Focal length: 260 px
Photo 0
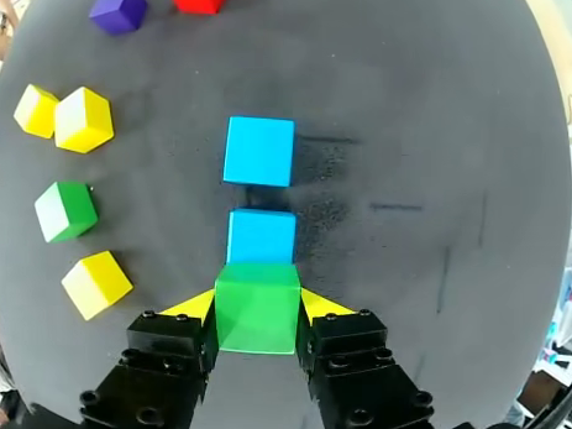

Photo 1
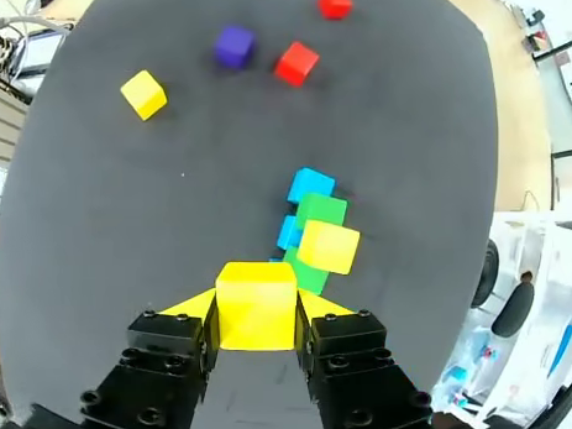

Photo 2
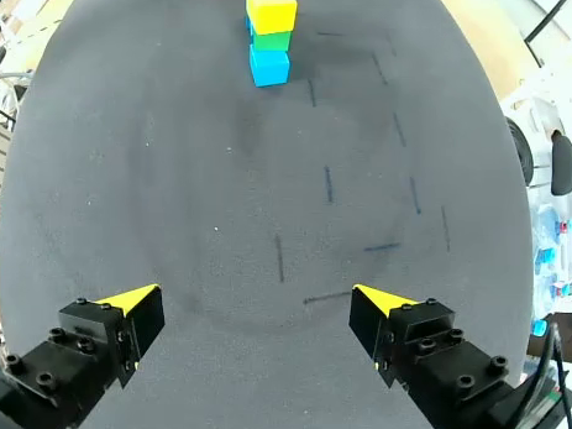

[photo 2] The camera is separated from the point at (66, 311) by 55 millimeters.
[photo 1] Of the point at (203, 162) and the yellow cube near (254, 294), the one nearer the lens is the yellow cube near (254, 294).
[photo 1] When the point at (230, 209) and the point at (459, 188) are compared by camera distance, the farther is the point at (459, 188).
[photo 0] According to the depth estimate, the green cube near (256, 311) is 87 millimeters from the camera.
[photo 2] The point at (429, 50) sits 253 millimeters from the camera.
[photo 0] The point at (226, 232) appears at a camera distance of 142 millimeters.
